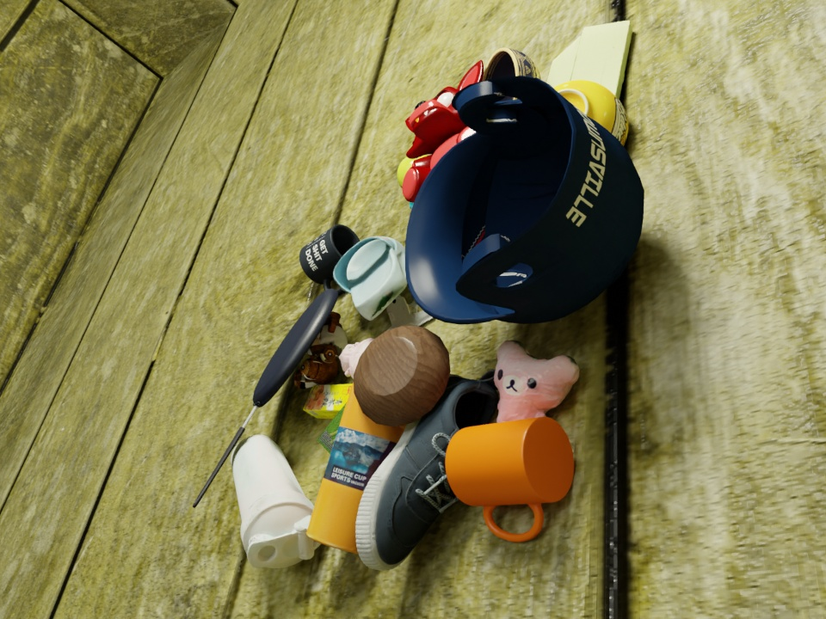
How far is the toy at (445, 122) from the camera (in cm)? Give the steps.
Edges: (483, 65), (399, 174)
True size across the line of sight ≈ 19.4 cm
Apparent size = sqrt((483 - 399)^2 + (174 - 65)^2) = 138 px
Focal length ≈ 790 px
Depth = focal length * true size / apparent size = 790 * 19.4 / 138 = 111.1 cm
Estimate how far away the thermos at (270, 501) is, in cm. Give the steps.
Edges: (263, 434), (282, 568)
True size across the line of sight ≈ 17.2 cm
Apparent size = sqrt((282 - 263)^2 + (568 - 434)^2) = 135 px
Depth = focal length * true size / apparent size = 790 * 17.2 / 135 = 100.7 cm
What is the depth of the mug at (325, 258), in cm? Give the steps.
Edges: (343, 225), (308, 278)
True size across the line of sight ≈ 10.2 cm
Apparent size = sqrt((343 - 308)^2 + (278 - 225)^2) = 64 px
Depth = focal length * true size / apparent size = 790 * 10.2 / 64 = 125.9 cm
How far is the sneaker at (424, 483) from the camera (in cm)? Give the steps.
Edges: (493, 381), (361, 560)
True size across the line of sight ≈ 23.1 cm
Apparent size = sqrt((493 - 361)^2 + (560 - 381)^2) = 222 px
Depth = focal length * true size / apparent size = 790 * 23.1 / 222 = 82.2 cm
